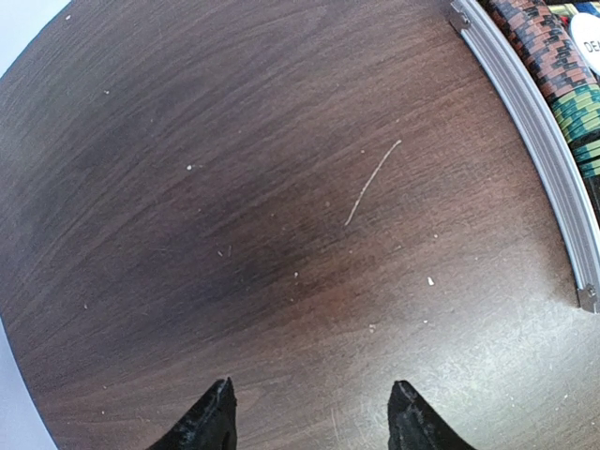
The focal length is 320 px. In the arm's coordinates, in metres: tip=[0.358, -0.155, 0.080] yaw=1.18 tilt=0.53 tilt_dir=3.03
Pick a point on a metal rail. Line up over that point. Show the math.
Metal rail: pixel (530, 112)
Where the gripper would land: (332, 343)
Error right in the picture ≈ 0.111 m
Error up in the picture ≈ 0.122 m
Picture right, in the arm's axes = (cos(yaw), sin(yaw)) = (cos(1.18), sin(1.18)) = (0.381, 0.925)
Picture up, in the arm's axes = (-sin(yaw), cos(yaw)) = (-0.925, 0.381)
Move = error right × picture right + error up × picture up = 0.111 × (0.381, 0.925) + 0.122 × (-0.925, 0.381) = (-0.071, 0.149) m
New position = tip + move = (0.358, -0.155) + (-0.071, 0.149) = (0.287, -0.006) m
Distance to move = √((-0.071)² + 0.149²) = 0.165 m
Already lined up (within 0.02 m)? 0.165 ≥ 0.02, so no
